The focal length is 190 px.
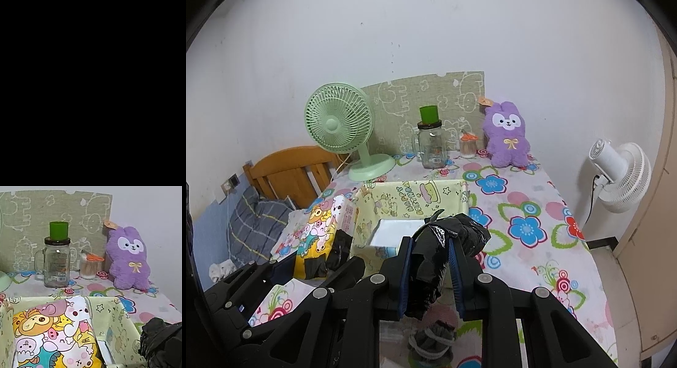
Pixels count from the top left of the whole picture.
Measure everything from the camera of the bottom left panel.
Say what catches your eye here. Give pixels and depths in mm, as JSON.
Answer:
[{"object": "yellow cartoon-print tissue pack", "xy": [57, 354], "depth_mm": 97}]

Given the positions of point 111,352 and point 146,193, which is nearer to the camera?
point 111,352

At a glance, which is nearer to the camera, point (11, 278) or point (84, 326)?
point (84, 326)

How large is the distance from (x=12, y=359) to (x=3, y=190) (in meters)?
0.531

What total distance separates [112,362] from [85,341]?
0.233m

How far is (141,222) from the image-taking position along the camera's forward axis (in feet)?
2.260

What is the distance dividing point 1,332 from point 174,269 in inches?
29.39

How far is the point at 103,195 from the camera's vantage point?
0.627 metres

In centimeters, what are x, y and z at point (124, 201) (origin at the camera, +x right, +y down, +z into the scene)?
(12.4, -27.0, 64.8)

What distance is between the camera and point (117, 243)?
619 millimetres

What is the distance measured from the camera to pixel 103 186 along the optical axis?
61.2cm

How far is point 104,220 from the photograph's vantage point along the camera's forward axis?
25.99 inches

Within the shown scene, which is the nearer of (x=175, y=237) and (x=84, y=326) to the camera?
(x=84, y=326)

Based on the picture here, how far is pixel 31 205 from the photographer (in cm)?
58.9

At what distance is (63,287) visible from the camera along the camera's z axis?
0.568m

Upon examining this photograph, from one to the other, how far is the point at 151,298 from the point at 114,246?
197 mm

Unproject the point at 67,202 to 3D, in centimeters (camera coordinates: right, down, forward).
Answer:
(-6.9, -25.2, 61.2)

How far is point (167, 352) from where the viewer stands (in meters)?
0.121
